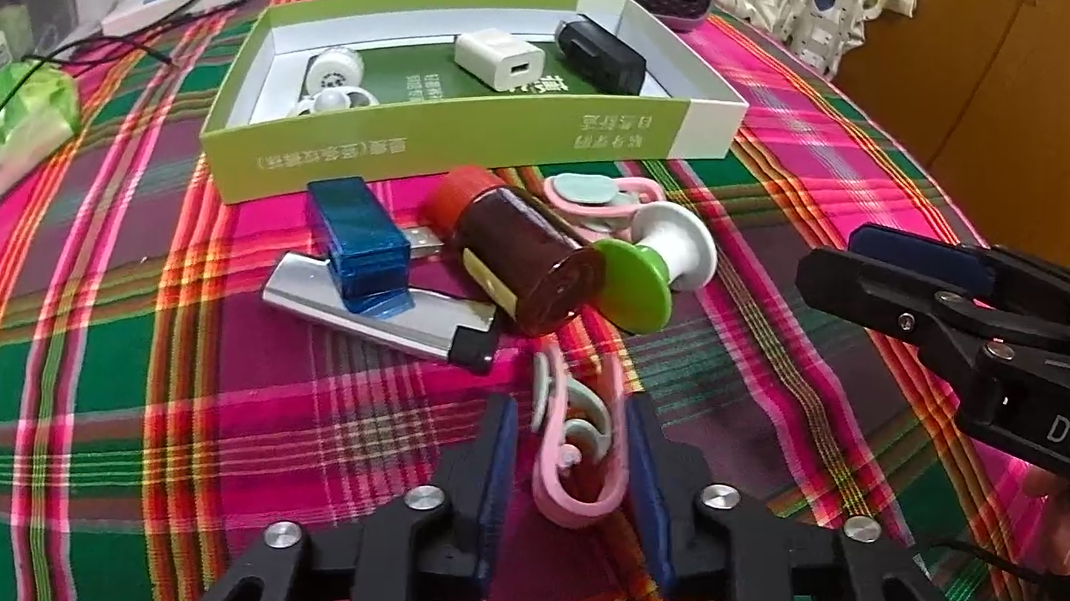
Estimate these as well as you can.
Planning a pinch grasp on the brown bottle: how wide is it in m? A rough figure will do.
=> 0.03
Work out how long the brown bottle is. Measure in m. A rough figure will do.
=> 0.06
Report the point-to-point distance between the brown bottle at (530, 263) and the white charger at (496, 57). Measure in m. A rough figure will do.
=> 0.14
